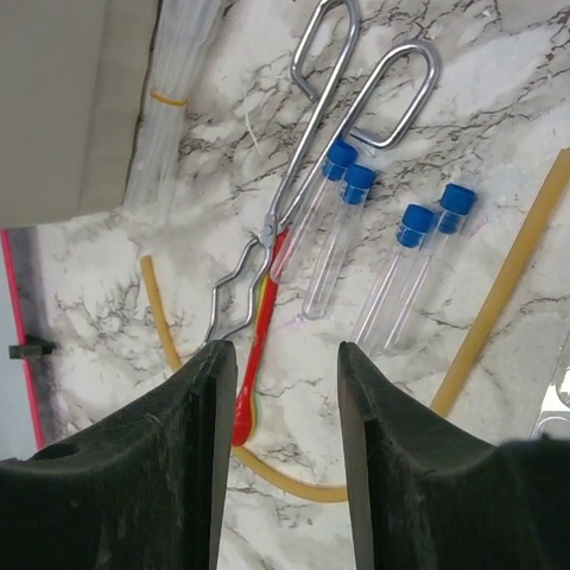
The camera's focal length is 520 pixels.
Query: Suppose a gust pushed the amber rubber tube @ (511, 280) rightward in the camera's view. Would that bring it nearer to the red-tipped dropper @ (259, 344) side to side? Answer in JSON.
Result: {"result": "no"}
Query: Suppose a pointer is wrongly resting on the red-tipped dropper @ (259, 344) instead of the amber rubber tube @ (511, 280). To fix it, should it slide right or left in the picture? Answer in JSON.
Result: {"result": "right"}
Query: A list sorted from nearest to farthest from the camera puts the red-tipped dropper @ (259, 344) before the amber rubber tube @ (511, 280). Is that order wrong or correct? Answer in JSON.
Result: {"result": "wrong"}
